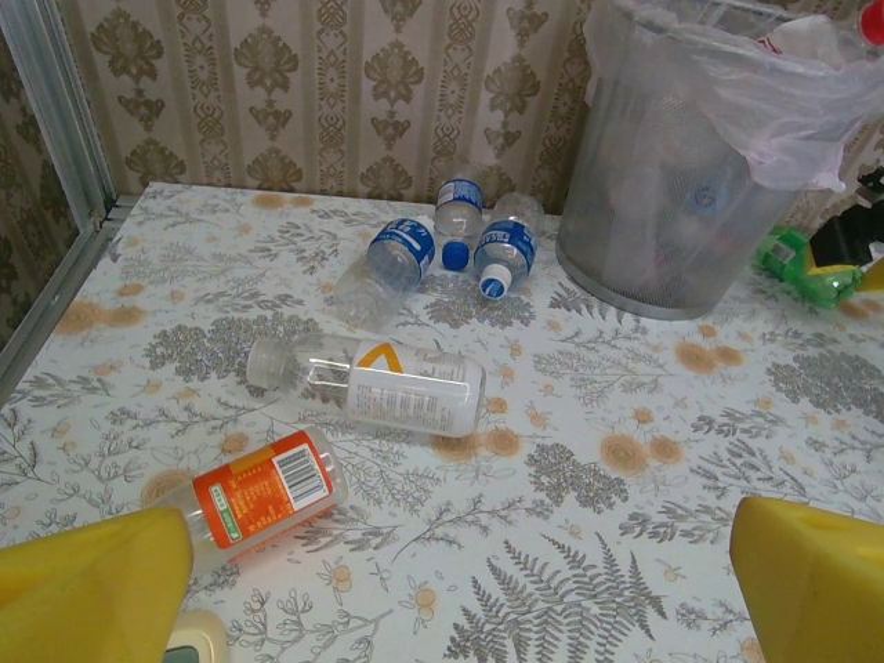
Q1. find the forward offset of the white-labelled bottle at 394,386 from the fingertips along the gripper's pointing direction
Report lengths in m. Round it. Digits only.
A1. 0.28

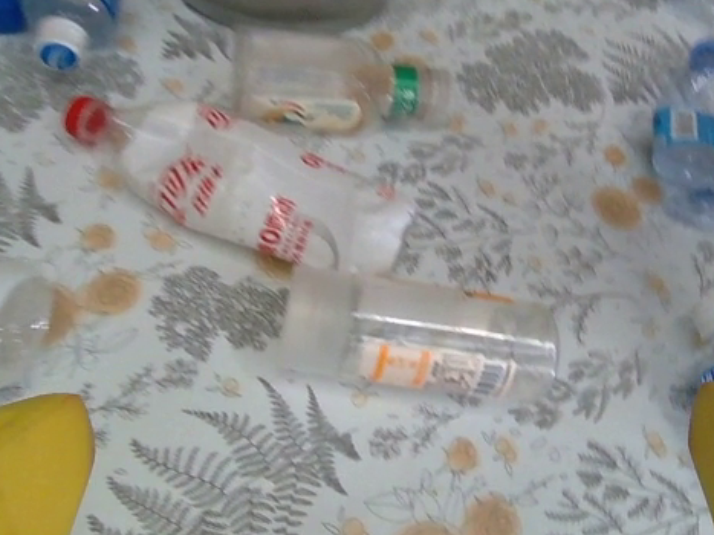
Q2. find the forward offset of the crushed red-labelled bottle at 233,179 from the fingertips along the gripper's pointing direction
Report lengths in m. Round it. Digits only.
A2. 0.26

